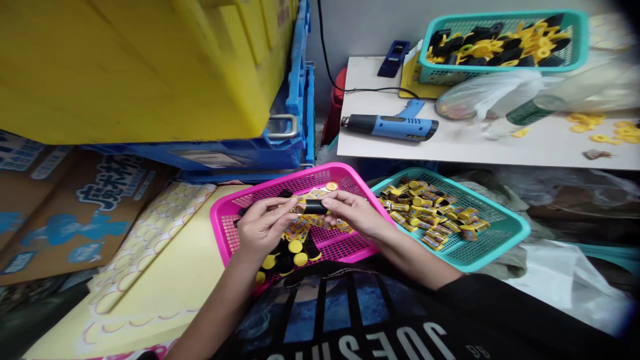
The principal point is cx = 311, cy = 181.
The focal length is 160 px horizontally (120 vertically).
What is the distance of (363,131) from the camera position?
457mm

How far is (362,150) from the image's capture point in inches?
18.02

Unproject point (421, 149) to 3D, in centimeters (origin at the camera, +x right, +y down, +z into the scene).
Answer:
(31.7, -12.3, 45.0)

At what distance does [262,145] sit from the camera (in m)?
0.262

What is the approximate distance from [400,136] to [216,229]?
55.0 cm

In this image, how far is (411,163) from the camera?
0.583m

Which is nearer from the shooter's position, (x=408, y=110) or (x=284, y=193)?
(x=284, y=193)

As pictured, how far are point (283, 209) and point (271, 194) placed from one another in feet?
0.664

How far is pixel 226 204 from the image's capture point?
1.213ft

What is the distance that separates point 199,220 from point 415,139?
0.665 m

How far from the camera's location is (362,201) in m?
0.245

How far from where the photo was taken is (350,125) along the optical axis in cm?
45.6

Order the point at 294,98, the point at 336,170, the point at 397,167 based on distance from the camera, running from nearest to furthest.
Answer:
the point at 294,98 < the point at 336,170 < the point at 397,167

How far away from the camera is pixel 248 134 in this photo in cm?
20.0

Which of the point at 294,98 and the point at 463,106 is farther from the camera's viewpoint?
the point at 463,106

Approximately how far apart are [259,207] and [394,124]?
42.9 centimetres

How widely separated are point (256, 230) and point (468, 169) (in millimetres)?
825

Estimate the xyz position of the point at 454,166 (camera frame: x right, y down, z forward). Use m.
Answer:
(0.609, -0.088, 0.664)

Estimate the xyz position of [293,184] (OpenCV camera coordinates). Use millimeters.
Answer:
(-46, 10, 405)

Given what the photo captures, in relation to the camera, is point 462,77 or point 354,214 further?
point 462,77

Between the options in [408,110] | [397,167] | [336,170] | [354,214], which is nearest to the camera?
[354,214]

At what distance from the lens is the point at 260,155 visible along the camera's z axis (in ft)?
1.141

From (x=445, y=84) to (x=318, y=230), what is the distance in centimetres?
70.0
